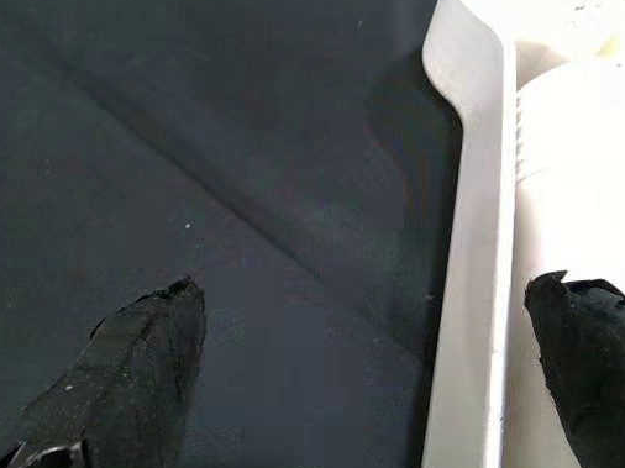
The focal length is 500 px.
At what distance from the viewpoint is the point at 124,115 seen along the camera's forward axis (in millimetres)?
185

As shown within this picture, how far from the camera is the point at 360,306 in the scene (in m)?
0.167

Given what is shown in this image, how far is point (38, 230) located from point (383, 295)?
0.114 metres

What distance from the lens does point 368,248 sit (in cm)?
17.7

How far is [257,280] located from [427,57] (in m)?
0.109

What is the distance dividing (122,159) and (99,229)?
0.090 ft

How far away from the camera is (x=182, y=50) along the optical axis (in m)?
0.197

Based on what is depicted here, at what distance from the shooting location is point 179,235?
17.1 cm

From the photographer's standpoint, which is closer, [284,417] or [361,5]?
[284,417]

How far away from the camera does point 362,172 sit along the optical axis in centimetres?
19.1

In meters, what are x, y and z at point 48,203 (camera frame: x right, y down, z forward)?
(-0.087, -0.010, 0.168)

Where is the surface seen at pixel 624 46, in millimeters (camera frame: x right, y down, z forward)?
(110, -66, 175)

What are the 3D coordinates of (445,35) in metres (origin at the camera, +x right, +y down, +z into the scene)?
(0.049, -0.073, 0.183)

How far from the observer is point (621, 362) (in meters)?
0.071

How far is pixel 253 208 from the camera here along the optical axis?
179 mm

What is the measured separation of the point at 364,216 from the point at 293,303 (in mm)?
43

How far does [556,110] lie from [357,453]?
0.121 meters

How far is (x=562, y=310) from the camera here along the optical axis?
0.289 feet

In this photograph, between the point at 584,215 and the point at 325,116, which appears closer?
the point at 584,215

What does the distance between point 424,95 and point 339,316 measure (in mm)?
100
